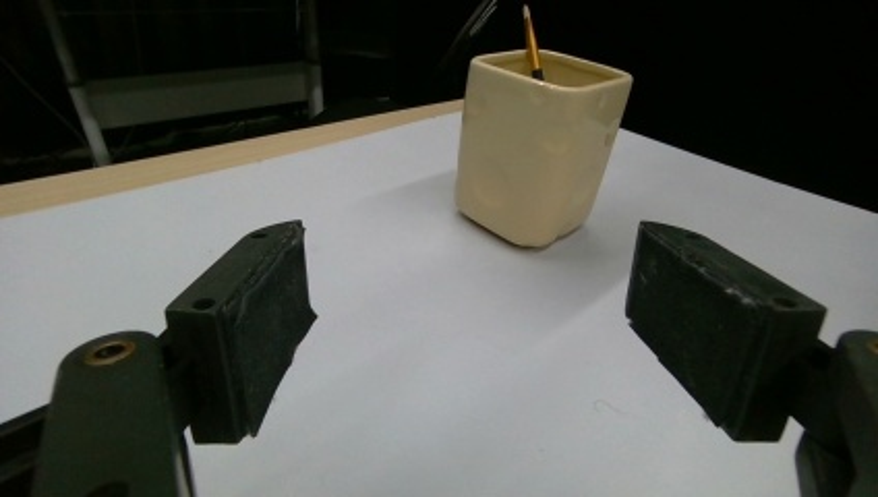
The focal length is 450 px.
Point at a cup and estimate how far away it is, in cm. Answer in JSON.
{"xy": [541, 125], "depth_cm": 25.1}
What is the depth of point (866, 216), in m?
0.398
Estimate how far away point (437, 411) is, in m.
0.196
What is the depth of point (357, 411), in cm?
19.3
